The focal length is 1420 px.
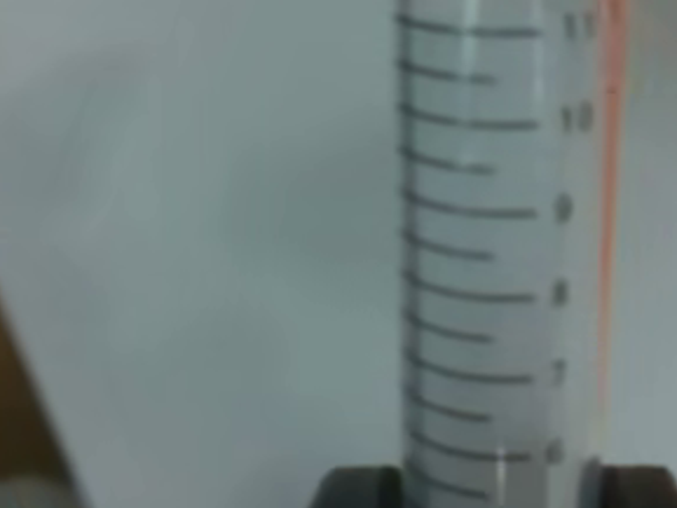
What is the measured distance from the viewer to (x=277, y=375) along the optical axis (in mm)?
365

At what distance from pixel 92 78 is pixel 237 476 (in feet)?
0.405

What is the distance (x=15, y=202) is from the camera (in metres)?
0.405

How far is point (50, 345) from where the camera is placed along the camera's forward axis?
0.388 meters

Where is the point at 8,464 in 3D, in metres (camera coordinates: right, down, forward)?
(-0.246, 0.158, 1.106)

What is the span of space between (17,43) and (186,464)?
0.137 metres

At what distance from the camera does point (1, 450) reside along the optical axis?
1.111 metres

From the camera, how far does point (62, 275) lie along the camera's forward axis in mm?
393

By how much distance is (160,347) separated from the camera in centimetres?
37.8

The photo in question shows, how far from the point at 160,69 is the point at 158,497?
11.9 cm

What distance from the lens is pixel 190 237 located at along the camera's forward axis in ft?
1.262

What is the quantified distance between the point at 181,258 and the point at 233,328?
25 millimetres

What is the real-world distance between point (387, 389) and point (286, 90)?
0.293 ft

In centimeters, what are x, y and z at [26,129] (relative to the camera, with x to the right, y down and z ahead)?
(-8.7, -3.5, 41.0)

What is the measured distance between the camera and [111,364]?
1.249 feet

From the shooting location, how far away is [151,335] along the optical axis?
0.380 m

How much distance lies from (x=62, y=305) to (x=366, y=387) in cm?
8.9

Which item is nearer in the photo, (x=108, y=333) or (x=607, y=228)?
(x=607, y=228)

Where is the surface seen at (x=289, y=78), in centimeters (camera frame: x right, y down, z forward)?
(-1.3, -4.8, 39.0)
